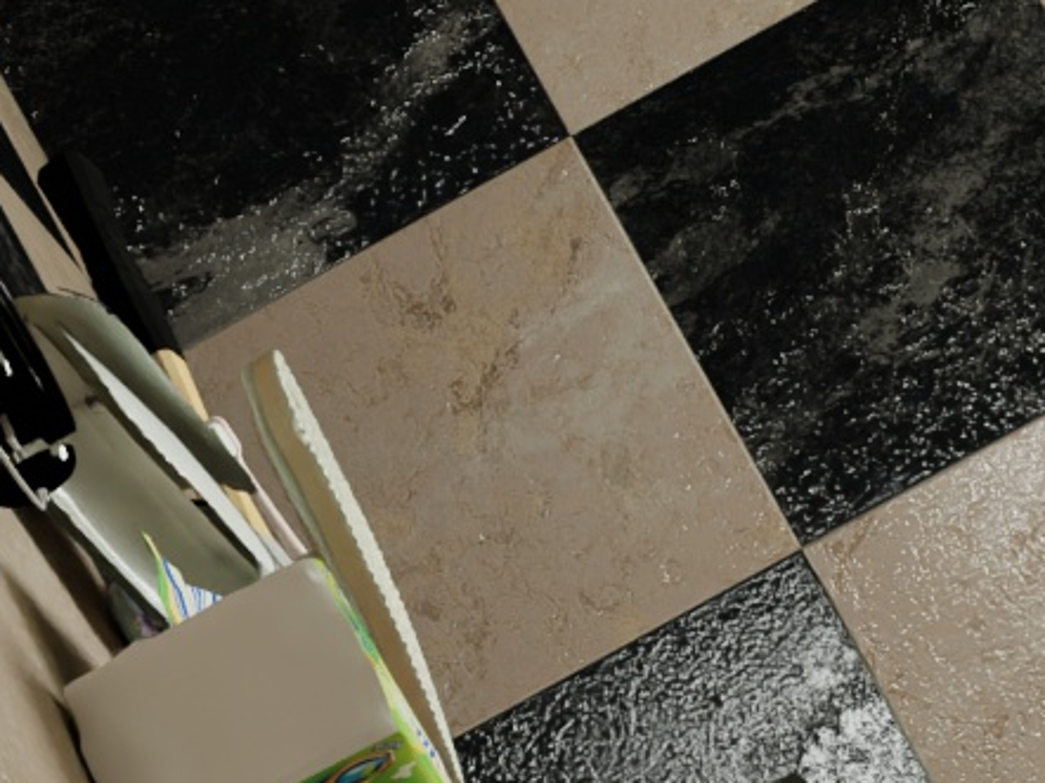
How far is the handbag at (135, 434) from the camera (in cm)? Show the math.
Edges: (14, 299), (262, 577)
True size ≈ 16.8 cm
Size in pixels = √((262 - 14)² + (577 - 299)²) = 373 px
Focal length ≈ 2170 px
Depth = focal length · true size / size in pixels = 2170 · 16.8 / 373 = 97.7 cm
